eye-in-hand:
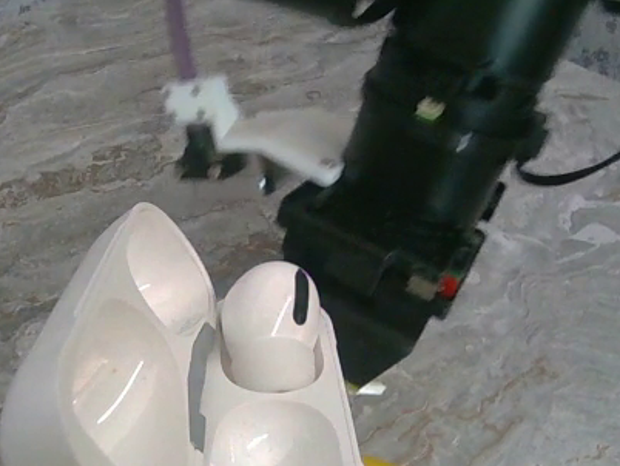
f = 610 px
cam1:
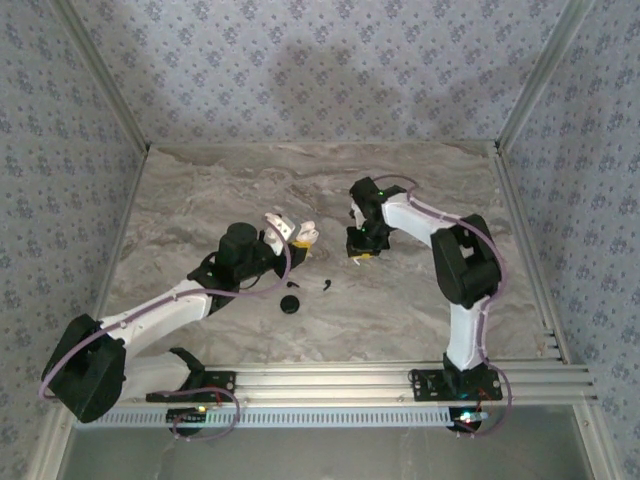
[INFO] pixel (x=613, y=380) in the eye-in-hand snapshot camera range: 33.8 centimeters.
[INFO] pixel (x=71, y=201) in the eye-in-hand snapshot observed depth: 37.4 centimeters.
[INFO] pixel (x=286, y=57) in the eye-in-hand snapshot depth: 53.9 centimeters.
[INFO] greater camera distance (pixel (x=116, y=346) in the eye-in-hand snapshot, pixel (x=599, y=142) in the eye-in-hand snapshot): Pixel (x=599, y=142) in the eye-in-hand snapshot.
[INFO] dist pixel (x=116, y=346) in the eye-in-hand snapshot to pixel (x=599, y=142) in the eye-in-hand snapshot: 51.6 centimeters.
